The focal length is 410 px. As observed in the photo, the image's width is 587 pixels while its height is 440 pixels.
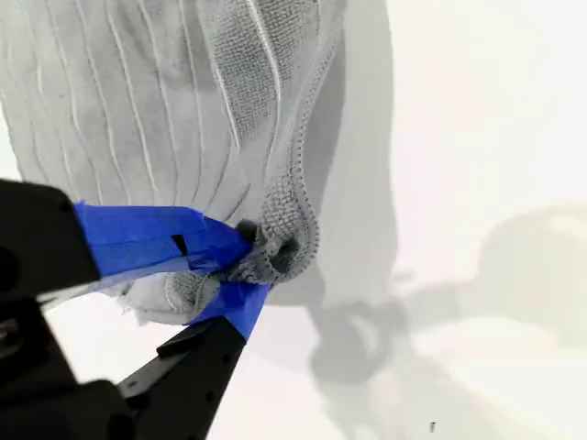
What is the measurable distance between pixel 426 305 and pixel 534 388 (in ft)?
0.182

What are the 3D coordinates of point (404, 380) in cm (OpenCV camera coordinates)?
(5.3, 8.0, 20.7)

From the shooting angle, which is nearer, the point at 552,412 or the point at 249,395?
the point at 552,412

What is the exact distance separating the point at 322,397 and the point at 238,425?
6.7cm

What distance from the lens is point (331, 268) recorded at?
0.687ft

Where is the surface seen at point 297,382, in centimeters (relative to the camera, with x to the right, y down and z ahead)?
(0.0, 9.3, 23.6)

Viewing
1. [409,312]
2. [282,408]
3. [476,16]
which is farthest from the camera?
[282,408]

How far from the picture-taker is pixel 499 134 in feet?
0.533

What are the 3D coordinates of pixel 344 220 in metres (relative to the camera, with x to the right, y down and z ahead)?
(0.023, 0.000, 0.201)

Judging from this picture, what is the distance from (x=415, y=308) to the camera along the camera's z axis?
0.195m

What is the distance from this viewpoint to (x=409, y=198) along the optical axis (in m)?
0.184

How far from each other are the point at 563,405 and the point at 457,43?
157 mm

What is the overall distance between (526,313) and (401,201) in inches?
2.72

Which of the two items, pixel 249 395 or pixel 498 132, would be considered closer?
pixel 498 132

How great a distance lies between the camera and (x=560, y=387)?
175 millimetres

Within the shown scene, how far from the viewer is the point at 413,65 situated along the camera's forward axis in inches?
6.70

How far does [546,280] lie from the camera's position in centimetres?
16.7

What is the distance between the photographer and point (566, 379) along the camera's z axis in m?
0.173

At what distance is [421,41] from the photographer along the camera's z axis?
0.167 meters

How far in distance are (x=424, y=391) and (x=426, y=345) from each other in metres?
0.025

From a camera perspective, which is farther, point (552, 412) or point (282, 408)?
point (282, 408)

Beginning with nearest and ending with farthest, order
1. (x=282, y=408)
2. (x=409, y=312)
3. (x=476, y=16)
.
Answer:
(x=476, y=16)
(x=409, y=312)
(x=282, y=408)
